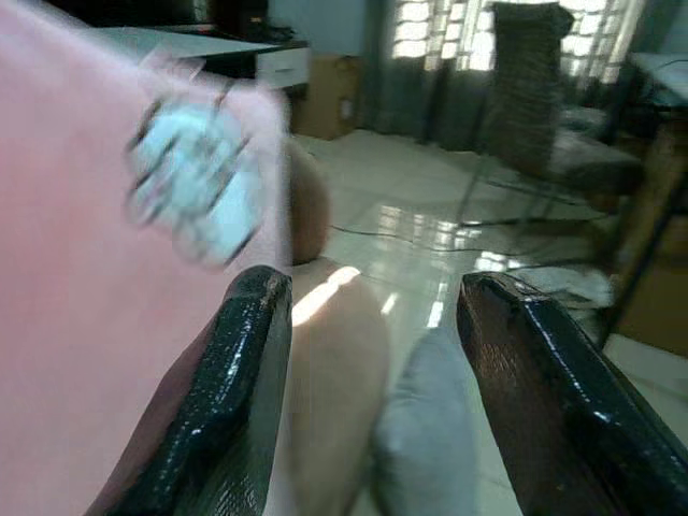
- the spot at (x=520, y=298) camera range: 8 cm
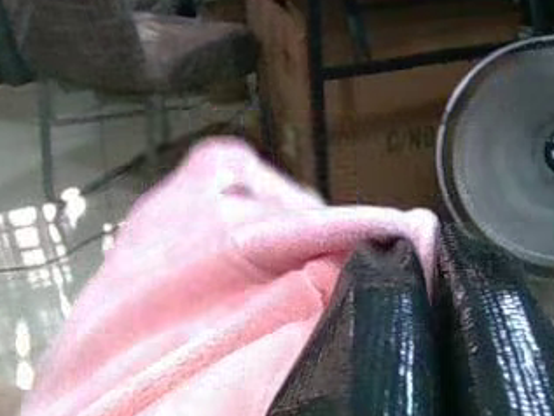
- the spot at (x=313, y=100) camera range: 124 cm
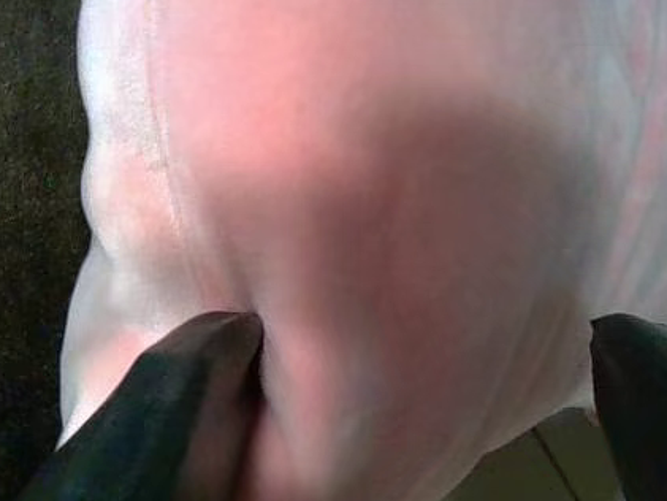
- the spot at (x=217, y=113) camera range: 9 cm
